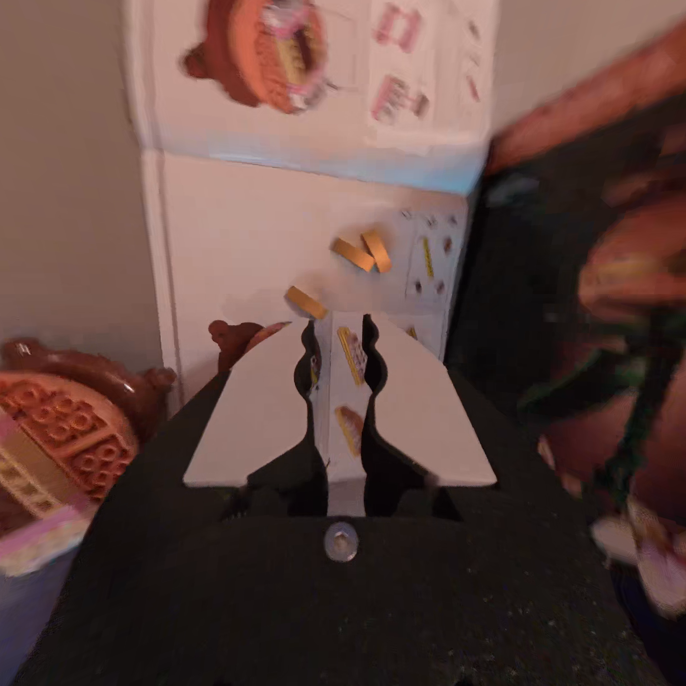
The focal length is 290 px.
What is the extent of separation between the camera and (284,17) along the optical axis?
13.4cm

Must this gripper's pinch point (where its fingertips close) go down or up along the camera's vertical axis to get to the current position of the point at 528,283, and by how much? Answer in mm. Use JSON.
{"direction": "up", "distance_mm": 19}

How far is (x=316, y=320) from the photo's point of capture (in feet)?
0.577

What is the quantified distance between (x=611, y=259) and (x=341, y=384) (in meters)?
0.143

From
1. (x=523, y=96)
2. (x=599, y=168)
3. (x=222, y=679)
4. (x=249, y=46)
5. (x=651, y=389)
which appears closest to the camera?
(x=222, y=679)

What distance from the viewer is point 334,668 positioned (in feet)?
0.122

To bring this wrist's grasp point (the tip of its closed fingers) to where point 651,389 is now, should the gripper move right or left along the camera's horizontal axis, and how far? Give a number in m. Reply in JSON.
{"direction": "right", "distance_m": 0.100}

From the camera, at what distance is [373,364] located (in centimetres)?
10.0

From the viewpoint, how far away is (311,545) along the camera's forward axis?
4.9 centimetres

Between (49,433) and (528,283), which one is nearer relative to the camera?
(49,433)

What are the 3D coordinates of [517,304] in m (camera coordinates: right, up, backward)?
(0.088, 0.019, -0.145)

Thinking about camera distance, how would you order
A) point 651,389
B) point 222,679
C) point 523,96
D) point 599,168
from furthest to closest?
point 523,96, point 599,168, point 651,389, point 222,679

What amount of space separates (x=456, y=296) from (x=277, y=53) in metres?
0.161

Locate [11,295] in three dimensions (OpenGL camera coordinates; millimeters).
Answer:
(-159, 23, -138)

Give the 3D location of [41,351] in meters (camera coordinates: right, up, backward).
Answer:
(-0.145, -0.004, -0.138)

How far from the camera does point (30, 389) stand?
10.2 centimetres

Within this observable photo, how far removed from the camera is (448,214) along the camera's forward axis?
17.8 cm

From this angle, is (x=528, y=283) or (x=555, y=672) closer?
(x=555, y=672)

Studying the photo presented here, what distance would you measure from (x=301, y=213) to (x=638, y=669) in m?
0.179

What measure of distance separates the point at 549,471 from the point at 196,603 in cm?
7.2

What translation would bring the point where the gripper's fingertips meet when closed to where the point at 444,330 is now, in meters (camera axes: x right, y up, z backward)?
(0.071, -0.001, -0.055)

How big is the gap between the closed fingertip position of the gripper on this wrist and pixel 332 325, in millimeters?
36

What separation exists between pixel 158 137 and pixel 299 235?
7.6 cm

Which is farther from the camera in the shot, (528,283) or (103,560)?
(528,283)

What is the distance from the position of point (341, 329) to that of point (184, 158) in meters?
0.119

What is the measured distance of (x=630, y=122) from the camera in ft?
0.341

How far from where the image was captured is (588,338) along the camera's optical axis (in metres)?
0.111
